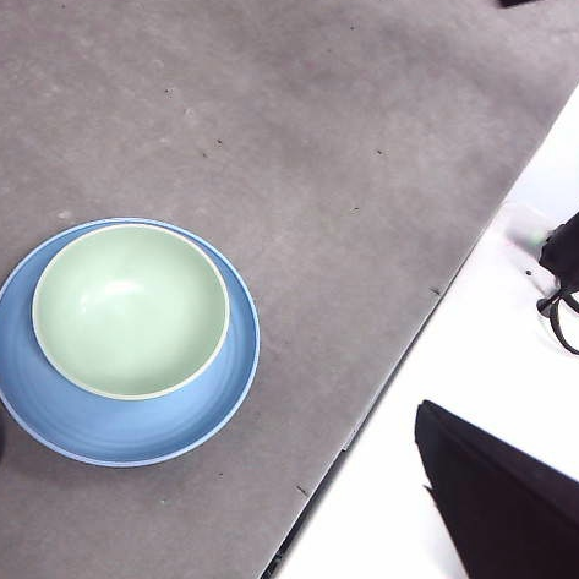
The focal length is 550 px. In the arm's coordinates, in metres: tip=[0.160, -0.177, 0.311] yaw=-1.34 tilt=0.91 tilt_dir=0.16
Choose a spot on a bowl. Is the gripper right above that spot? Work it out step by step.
Bowl: at (131, 310)
Where the gripper would land: (176, 561)
Gap right in the picture ≈ -0.042 m
Gap up in the picture ≈ 0.178 m
Picture right, in the arm's axes = (cos(yaw), sin(yaw)) = (cos(-1.34), sin(-1.34)) = (0.229, -0.973)
Picture up, in the arm's axes = (-sin(yaw), cos(yaw)) = (0.973, 0.229)
Move = gap right × picture right + gap up × picture up = -0.042 × (0.229, -0.973) + 0.178 × (0.973, 0.229) = (0.164, 0.082) m
Target = tip + move = (0.160, -0.177) + (0.164, 0.082) = (0.324, -0.095) m
Distance to move = √(0.164² + 0.082²) = 0.183 m
Lined up (within 0.02 m)? 0.183 ≥ 0.02, so no
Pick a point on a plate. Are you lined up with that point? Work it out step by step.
Plate: at (119, 422)
Where the gripper would land: (176, 561)
Gap right in the picture ≈ -0.044 m
Gap up in the picture ≈ 0.086 m
Picture right, in the arm's axes = (cos(yaw), sin(yaw)) = (cos(-1.34), sin(-1.34)) = (0.229, -0.973)
Picture up, in the arm's axes = (-sin(yaw), cos(yaw)) = (0.973, 0.229)
Move = gap right × picture right + gap up × picture up = -0.044 × (0.229, -0.973) + 0.086 × (0.973, 0.229) = (0.074, 0.063) m
Target = tip + move = (0.160, -0.177) + (0.074, 0.063) = (0.234, -0.114) m
Distance to move = √(0.074² + 0.063²) = 0.097 m
Lined up (within 0.02 m)? 0.097 ≥ 0.02, so no
